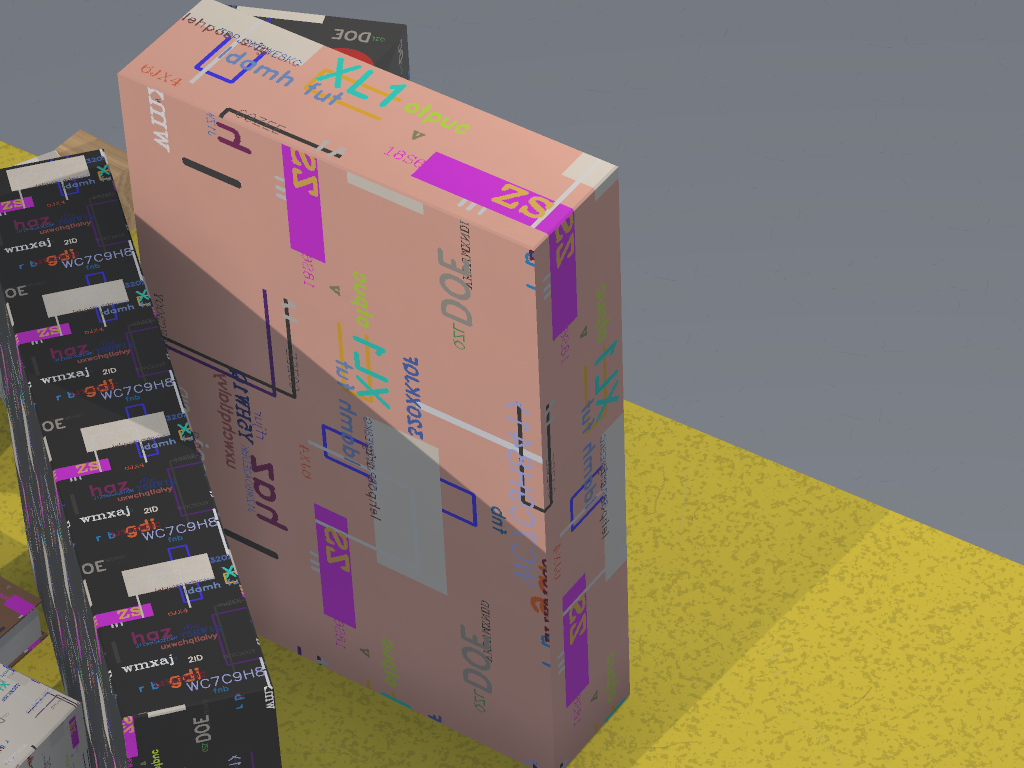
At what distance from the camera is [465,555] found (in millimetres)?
1707

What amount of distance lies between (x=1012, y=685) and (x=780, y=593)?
108 mm

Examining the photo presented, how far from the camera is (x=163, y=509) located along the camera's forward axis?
5.163 ft

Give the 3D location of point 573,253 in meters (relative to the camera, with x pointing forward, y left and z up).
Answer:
(1.597, -0.023, 0.048)

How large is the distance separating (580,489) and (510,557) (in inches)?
1.55

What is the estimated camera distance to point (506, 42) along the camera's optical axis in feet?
11.196

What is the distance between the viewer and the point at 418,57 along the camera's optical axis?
133.96 inches

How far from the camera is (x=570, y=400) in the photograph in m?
1.642

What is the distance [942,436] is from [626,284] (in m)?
0.277

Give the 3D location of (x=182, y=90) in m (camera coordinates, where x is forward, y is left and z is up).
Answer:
(1.642, 0.124, 0.111)

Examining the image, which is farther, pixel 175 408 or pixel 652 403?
pixel 652 403

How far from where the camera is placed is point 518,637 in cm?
171.9

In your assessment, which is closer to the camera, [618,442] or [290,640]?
[618,442]

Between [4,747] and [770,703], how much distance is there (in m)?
0.322

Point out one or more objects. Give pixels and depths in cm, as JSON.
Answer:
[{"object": "box", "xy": [394, 373], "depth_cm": 166.3}]

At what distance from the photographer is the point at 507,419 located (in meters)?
1.639

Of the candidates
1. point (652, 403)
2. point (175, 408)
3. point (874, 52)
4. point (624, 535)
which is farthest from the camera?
point (874, 52)

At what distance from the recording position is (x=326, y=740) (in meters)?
1.785
